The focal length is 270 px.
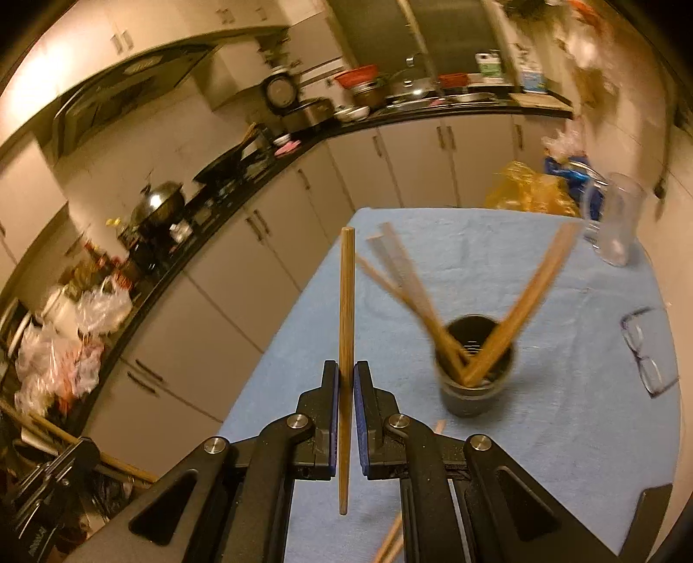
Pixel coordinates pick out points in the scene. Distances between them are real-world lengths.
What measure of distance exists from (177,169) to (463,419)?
163.4 cm

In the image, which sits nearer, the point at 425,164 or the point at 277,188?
the point at 277,188

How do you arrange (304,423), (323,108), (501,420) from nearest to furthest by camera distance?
1. (304,423)
2. (501,420)
3. (323,108)

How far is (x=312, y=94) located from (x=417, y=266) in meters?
1.934

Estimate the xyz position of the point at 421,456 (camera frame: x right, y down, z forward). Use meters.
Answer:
(0.022, 0.044, 0.063)

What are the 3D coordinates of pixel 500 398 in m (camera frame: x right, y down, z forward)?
(0.188, 0.119, 0.261)

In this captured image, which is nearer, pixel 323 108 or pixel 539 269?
pixel 539 269

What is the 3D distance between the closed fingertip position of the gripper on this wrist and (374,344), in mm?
257

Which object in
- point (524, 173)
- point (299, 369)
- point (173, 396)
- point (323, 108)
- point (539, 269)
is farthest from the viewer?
point (323, 108)

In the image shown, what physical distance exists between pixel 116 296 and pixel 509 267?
1.097 m

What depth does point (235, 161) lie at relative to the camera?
112.3 centimetres

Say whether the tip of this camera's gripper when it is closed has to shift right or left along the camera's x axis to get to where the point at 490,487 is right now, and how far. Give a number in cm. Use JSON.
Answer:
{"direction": "right", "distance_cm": 3.7}

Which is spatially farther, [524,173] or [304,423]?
[524,173]

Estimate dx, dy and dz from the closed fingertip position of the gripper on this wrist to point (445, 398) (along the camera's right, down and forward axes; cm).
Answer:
(11.4, 7.5, 13.9)

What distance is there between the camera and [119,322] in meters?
0.671

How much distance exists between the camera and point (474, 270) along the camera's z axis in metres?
0.401

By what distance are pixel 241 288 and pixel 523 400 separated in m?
1.060

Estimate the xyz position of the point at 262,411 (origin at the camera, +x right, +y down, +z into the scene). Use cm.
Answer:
(-12.0, 16.9, 36.4)

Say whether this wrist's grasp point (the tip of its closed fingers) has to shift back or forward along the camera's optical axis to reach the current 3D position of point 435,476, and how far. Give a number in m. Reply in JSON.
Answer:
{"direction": "back", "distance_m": 0.074}

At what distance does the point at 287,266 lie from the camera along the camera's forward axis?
4.305 ft

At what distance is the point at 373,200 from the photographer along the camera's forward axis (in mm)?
1653

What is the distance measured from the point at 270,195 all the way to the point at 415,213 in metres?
0.820

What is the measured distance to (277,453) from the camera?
64 millimetres

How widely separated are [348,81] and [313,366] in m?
1.742

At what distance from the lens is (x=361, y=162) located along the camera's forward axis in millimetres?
1449

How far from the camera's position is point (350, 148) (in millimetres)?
1396

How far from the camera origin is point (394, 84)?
4.497 ft
